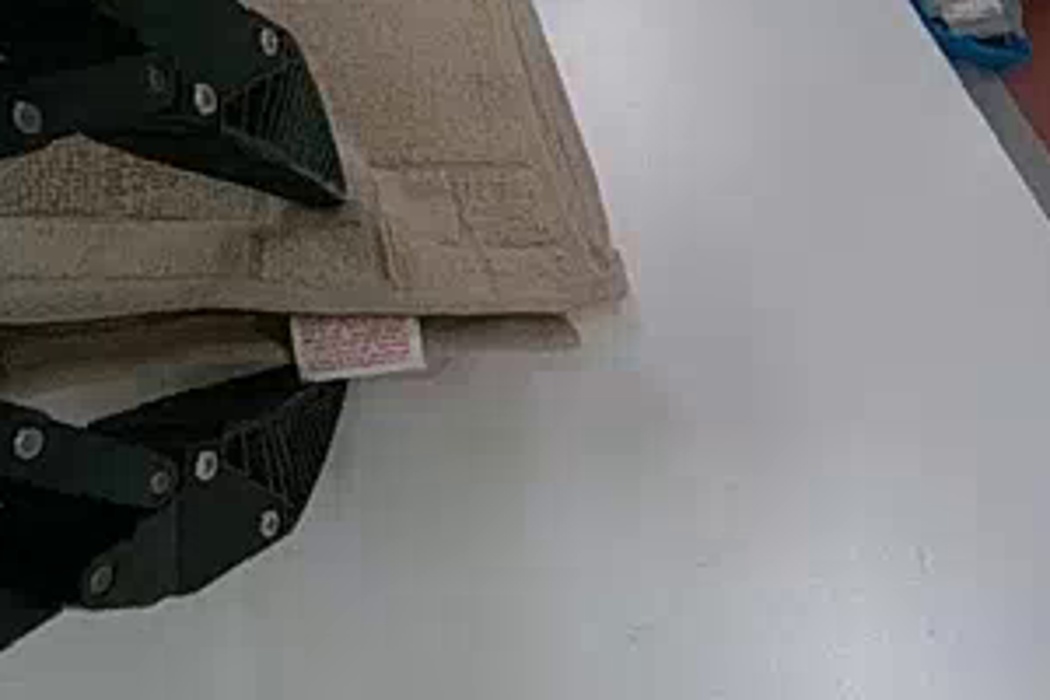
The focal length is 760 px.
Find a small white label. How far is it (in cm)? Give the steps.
Location: (348, 348)
Edge pixels: (358, 316), (358, 376)
Apparent size = 376 − 316 = 60 px
Actual size ≈ 1.6 cm
Depth = focal length × actual size ÷ apparent size = 760 × 1.6 ÷ 60 = 20.3 cm
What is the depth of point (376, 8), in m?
0.255
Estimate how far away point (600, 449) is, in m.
0.220
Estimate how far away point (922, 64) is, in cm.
37.4
